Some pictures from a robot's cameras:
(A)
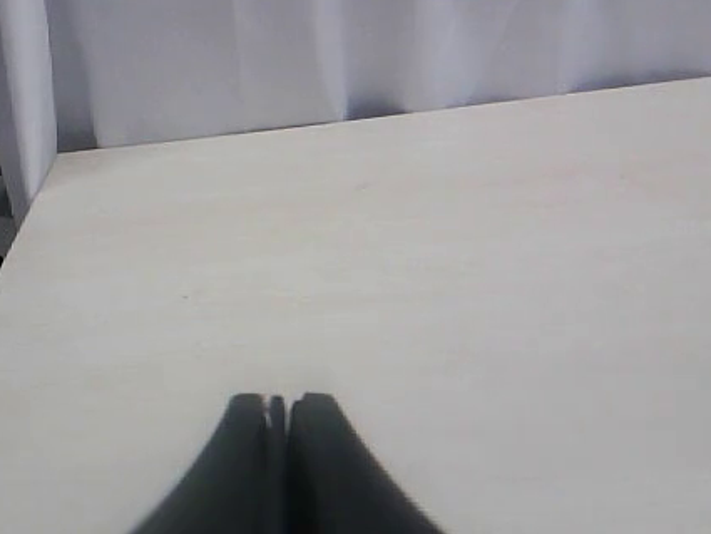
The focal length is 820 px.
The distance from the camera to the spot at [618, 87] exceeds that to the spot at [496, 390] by 32 cm.
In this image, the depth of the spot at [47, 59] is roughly 62 cm.
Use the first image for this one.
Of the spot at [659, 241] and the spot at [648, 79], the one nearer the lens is the spot at [659, 241].
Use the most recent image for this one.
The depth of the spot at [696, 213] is 52 cm.
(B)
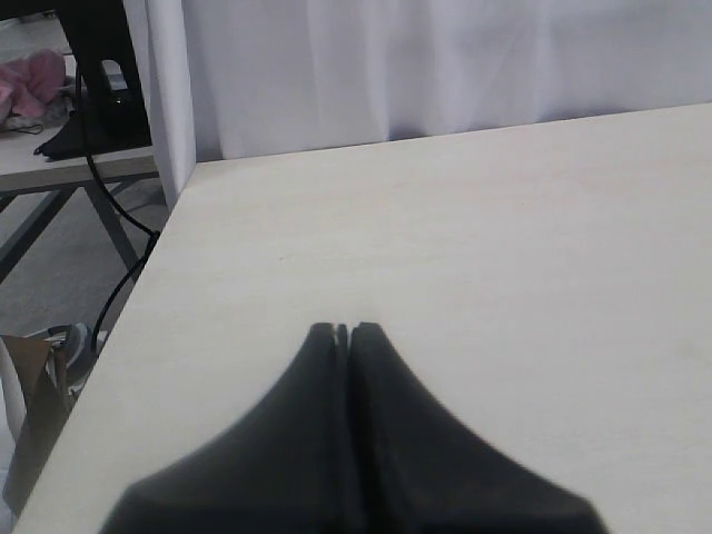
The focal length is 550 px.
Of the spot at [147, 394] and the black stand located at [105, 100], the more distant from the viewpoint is the black stand located at [105, 100].
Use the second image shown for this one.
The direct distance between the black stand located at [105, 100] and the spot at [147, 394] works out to 54 cm.
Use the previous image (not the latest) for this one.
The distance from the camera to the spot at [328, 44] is 64 cm.
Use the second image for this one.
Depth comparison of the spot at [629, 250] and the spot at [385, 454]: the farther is the spot at [629, 250].
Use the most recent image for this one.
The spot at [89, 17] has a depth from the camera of 70 cm.
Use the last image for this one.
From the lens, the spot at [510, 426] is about 32 cm away.
